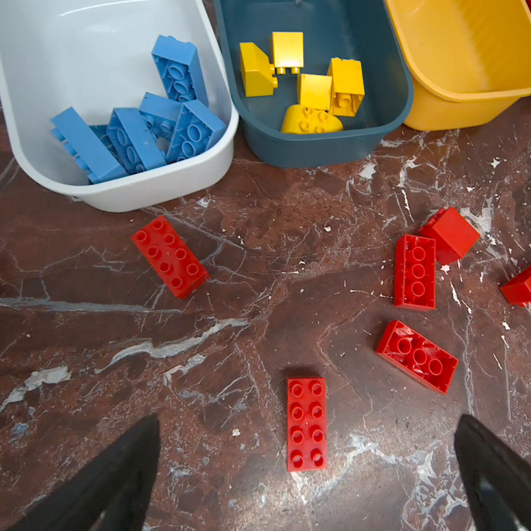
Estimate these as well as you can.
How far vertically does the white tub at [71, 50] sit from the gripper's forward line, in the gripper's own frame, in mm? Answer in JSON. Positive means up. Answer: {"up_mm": 134}
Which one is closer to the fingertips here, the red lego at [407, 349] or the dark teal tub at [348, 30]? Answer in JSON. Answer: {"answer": "red lego"}
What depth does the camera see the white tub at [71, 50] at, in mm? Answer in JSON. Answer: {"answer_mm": 300}
